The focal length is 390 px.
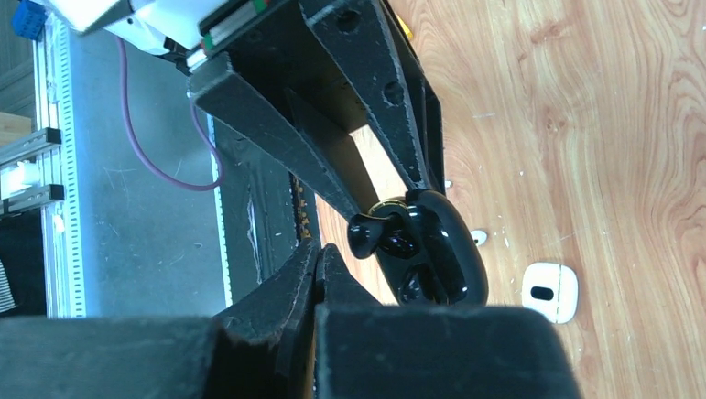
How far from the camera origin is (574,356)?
373 millimetres

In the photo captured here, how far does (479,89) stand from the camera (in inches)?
16.51

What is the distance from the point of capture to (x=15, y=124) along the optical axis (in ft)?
7.420

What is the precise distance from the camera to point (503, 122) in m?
0.408

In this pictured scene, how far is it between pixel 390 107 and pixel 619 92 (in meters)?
0.325

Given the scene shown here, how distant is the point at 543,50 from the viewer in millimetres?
396

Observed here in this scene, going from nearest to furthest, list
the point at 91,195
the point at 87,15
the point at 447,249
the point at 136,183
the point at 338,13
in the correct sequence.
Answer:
the point at 87,15
the point at 338,13
the point at 447,249
the point at 136,183
the point at 91,195

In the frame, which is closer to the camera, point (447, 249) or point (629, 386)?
point (447, 249)

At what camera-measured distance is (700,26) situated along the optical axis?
347 millimetres

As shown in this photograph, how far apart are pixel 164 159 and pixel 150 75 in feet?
0.485

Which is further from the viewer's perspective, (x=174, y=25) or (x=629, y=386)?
(x=629, y=386)

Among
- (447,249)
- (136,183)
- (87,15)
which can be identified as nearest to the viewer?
(87,15)

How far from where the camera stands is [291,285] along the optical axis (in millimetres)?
97

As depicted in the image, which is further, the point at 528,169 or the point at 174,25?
the point at 528,169

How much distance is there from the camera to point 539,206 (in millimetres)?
391

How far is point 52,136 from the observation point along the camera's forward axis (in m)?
0.730

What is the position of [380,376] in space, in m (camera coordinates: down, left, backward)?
(0.014, -0.002, -0.030)

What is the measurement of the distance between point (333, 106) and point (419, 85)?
40 millimetres

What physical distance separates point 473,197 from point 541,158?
7.4 cm

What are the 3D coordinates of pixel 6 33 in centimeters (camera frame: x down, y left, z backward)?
(-110.1, 229.1, -247.4)

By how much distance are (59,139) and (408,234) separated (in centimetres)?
84.0

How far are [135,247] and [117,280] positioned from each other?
7.1cm

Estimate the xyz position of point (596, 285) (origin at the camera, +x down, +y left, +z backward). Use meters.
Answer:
(0.079, -0.224, -0.369)
